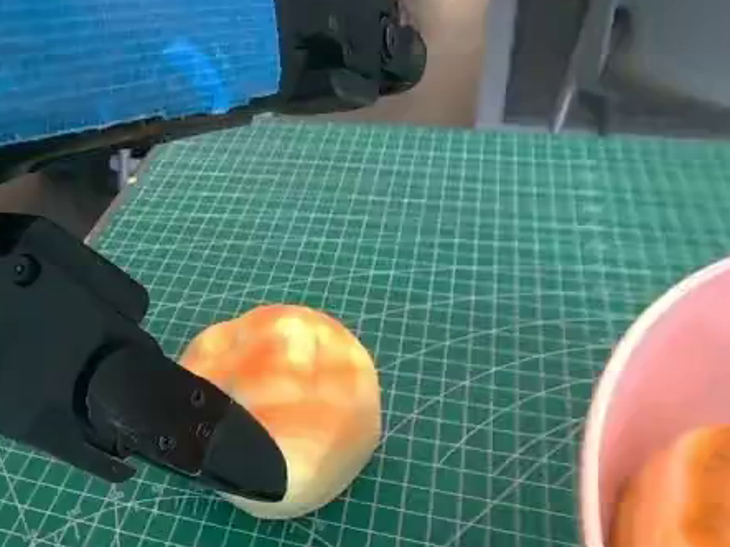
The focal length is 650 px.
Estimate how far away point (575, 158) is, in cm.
37.3
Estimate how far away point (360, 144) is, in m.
0.41
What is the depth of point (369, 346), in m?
0.28
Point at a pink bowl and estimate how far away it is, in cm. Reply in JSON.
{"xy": [715, 353], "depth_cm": 17.9}
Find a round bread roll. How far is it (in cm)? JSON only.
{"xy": [299, 369], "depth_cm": 21.8}
